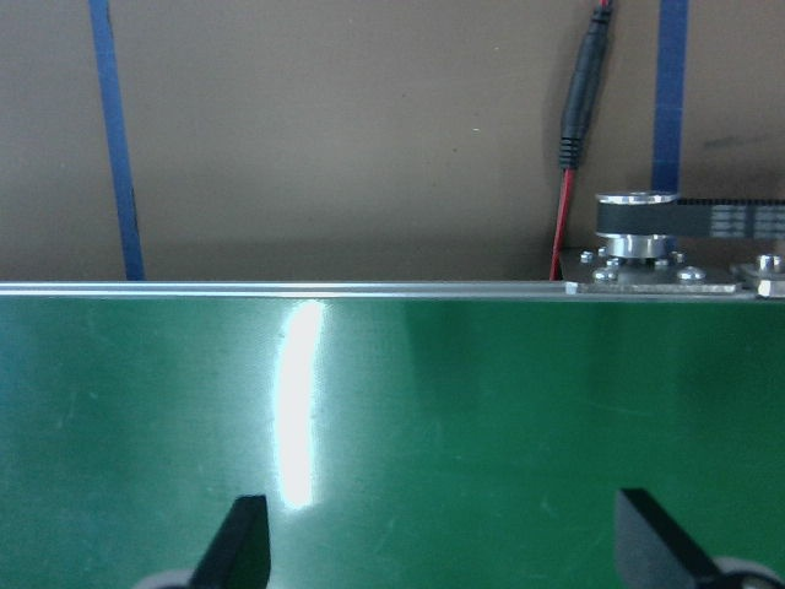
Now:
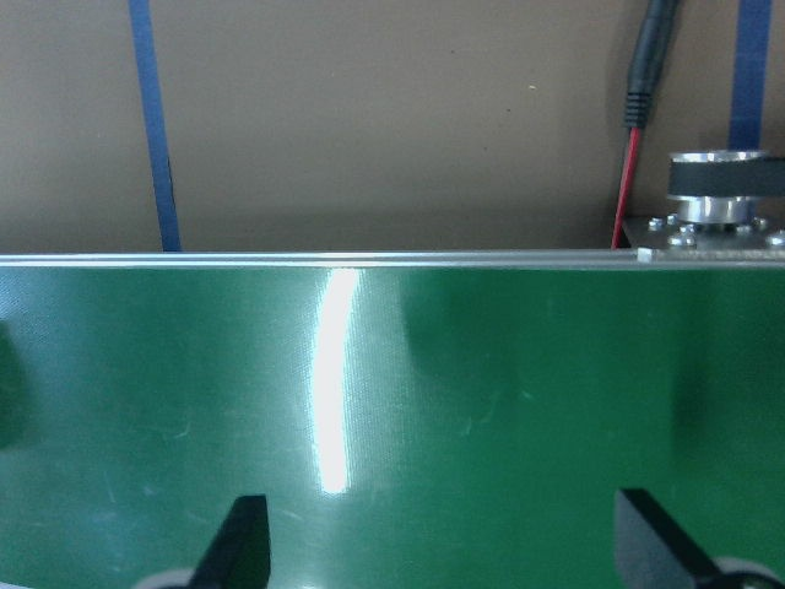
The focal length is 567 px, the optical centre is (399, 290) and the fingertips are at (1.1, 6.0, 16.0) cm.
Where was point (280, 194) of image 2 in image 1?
[244, 224]
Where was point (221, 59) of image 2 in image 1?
[184, 96]
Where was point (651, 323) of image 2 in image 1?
[581, 346]
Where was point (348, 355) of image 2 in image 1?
[317, 374]
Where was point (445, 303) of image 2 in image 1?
[406, 330]
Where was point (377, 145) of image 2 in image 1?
[334, 180]
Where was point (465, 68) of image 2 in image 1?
[414, 110]
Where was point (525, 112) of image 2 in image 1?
[470, 152]
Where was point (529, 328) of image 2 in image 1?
[477, 352]
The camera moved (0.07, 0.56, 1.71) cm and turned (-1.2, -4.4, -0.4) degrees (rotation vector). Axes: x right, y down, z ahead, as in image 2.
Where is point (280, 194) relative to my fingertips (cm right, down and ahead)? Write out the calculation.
Match in image 1: (244, 224)
Lens distortion: small
Without the rotation = (244, 224) rotated by (1.2, 4.4, 0.4) degrees = (290, 212)
Shift in y = 212 − 194 = 18 px
Pixels from centre = 212 − 290 = -78 px
Depth = (focal length × move down − pixels from centre × move ahead) ÷ shift = (567 × 0.56 − (-78) × 1.71) ÷ 18 = (317.52 − (-133.38)) ÷ 18 = 450.9 ÷ 18 = 25.0 cm
Right of the camera = (x − centre x) × depth ÷ focal length = (280 − 399) × 25.0 ÷ 567 = -5.2 cm
Down from the camera = (y − centre y) × depth ÷ focal length = (194 − 290) × 25.0 ÷ 567 = -4.2 cm
From the fingertips = (right, down, depth) − fingertips = (-5.2, -4.2, 25.0) − (1.1, 6.0, 16.0) = (-6.3, -10.2, 9.0) cm
Between the fingers? no
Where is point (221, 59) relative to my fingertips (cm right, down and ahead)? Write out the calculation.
Match in image 1: (184, 96)
Lens distortion: small
Without the rotation = (184, 96) rotated by (1.2, 4.4, 0.4) degrees = (232, 86)
Shift in y = 86 − 59 = 27 px
Pixels from centre = 86 − 290 = -204 px
Depth = (focal length × move down − pixels from centre × move ahead) ÷ shift = (567 × 0.56 − (-204) × 1.71) ÷ 27 = (317.52 − (-348.84)) ÷ 27 = 666.36 ÷ 27 = 24.7 cm
Right of the camera = (x − centre x) × depth ÷ focal length = (221 − 399) × 24.7 ÷ 567 = -7.8 cm
Down from the camera = (y − centre y) × depth ÷ focal length = (59 − 290) × 24.7 ÷ 567 = -10.1 cm
From the fingertips = (right, down, depth) − fingertips = (-7.8, -10.1, 24.7) − (1.1, 6.0, 16.0) = (-8.9, -16.1, 8.7) cm
Between the fingers? no
